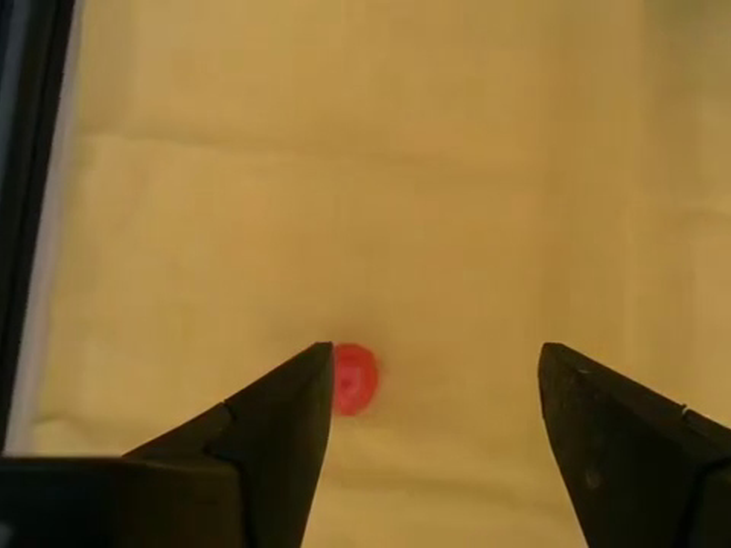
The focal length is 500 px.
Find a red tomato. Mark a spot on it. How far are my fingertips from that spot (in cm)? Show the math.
Where the fingertips would meet: pixel (440, 366), depth ~ 11.0 cm
Red tomato: pixel (352, 378), depth ~ 17.4 cm
Forward = object depth - fingertip depth = 17.4 - 11.0 = 6.4 cm
Right of the fingertips ~ -2.5 cm
Down from the fingertips ~ 1.6 cm
Total distance = sqrt(forward**2 + right**2 + down**2) = sqrt(6.4**2 + (-2.5)**2 + 1.6**2) = 7.1 cm
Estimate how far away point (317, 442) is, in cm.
9.0
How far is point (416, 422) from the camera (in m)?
0.19
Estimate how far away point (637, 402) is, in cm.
7.7
